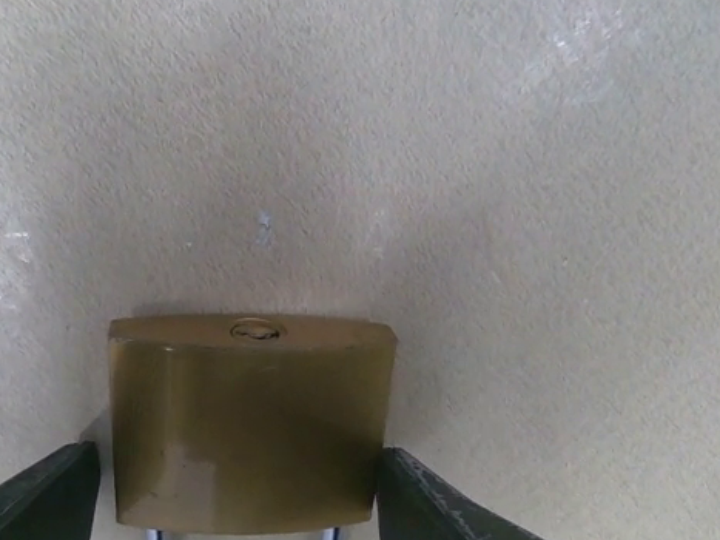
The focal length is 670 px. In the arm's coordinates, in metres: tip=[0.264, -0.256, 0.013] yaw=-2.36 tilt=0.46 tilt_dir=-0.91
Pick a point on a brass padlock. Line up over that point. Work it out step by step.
Brass padlock: pixel (247, 394)
Spot straight below the gripper: (233, 458)
Error right in the image ≈ 0.003 m
Error up in the image ≈ 0.023 m
Image right, in the arm's axes = (cos(yaw), sin(yaw)) = (cos(-2.36), sin(-2.36)) = (-0.710, -0.704)
Image up, in the arm's axes = (-sin(yaw), cos(yaw)) = (0.704, -0.710)
Move = error right × image right + error up × image up = 0.003 × (-0.710, -0.704) + 0.023 × (0.704, -0.710) = (0.014, -0.018) m
New position = tip + move = (0.264, -0.256) + (0.014, -0.018) = (0.278, -0.274) m
Length of the move = √(0.014² + (-0.018)²) = 0.023 m
Lined up before moving (within 0.02 m)? 0.023 ≥ 0.02, so no
